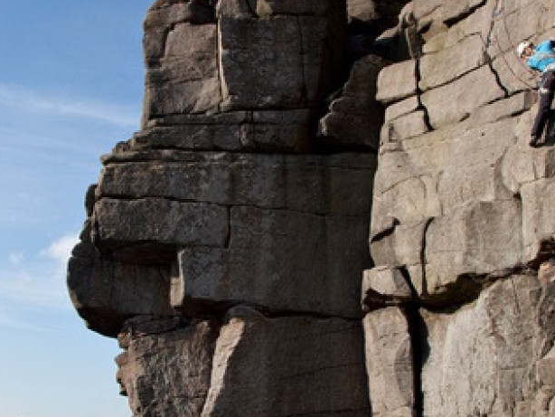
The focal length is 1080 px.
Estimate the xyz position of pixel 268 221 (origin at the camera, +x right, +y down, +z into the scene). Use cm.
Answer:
(-16, 24, 2053)

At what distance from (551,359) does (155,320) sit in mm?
8721

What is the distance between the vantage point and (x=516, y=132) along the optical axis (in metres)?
17.4

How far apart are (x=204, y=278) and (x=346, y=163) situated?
3602 millimetres

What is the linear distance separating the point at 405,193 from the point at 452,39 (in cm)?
292

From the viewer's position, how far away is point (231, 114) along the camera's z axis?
20958mm

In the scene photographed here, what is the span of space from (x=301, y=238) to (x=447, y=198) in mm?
3281

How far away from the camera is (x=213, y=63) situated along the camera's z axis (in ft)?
70.1

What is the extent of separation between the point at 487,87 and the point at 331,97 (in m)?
3.78

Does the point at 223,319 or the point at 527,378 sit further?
the point at 223,319

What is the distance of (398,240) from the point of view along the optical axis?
19.2 meters

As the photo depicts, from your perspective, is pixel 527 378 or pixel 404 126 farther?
pixel 404 126

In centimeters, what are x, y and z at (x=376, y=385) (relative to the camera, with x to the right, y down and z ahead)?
(177, 317, 1923)

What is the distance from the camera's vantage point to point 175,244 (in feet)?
66.7

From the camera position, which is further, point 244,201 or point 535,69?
point 244,201

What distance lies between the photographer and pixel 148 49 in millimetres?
21997

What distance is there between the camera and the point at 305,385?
1988 cm

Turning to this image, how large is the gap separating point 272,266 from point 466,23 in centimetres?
570

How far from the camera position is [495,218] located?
676 inches

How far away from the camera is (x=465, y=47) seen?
19085 mm

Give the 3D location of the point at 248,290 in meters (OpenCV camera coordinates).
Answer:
(-0.55, 1.54, 20.12)
